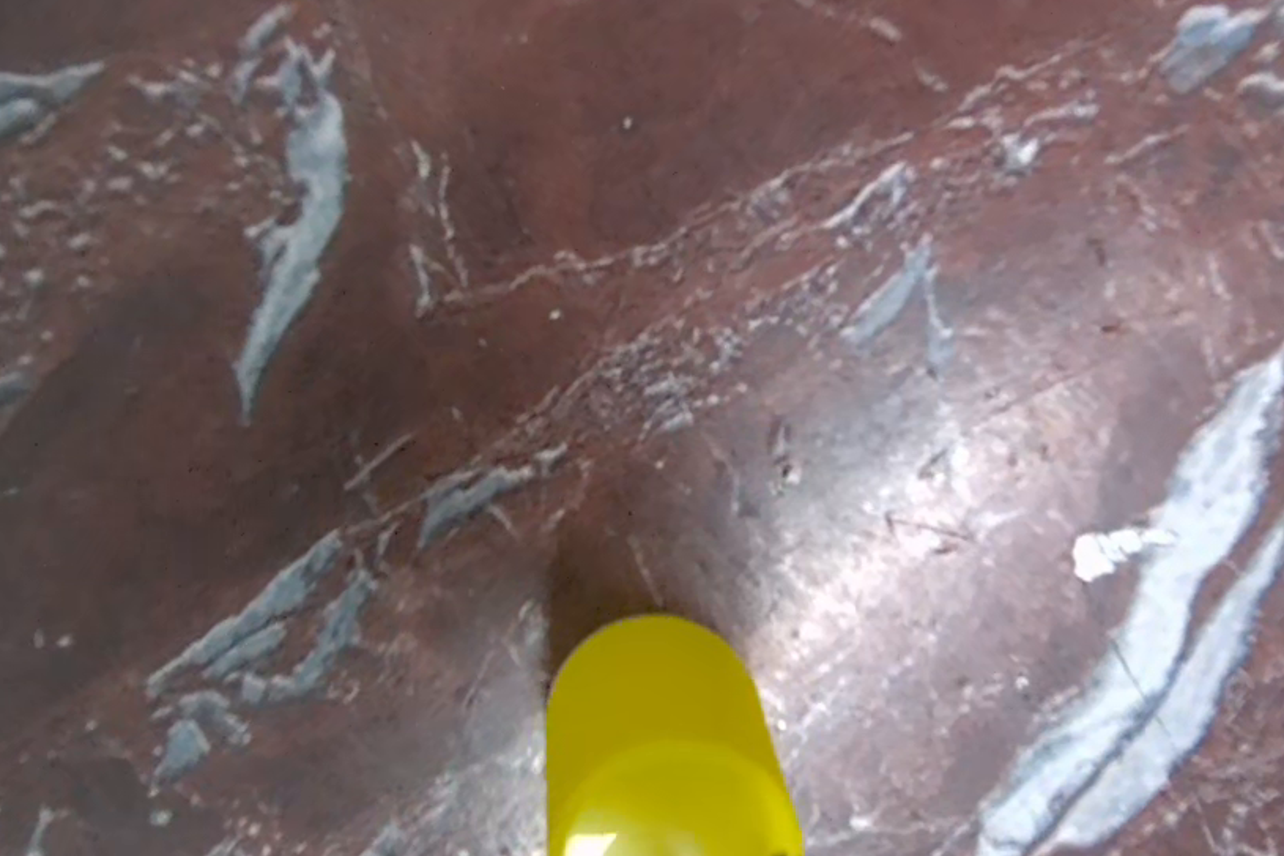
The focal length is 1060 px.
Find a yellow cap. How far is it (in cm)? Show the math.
Position in the image: (667, 790)
Edge pixels: (549, 833), (778, 764)
Apparent size = sqrt((778 - 549)^2 + (833 - 764)^2) = 239 px
Actual size ≈ 2.3 cm
Depth = focal length * actual size / apparent size = 1060 * 2.3 / 239 = 10.2 cm
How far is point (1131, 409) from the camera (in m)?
0.121
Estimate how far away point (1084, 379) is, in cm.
12.0
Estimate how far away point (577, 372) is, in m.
0.119
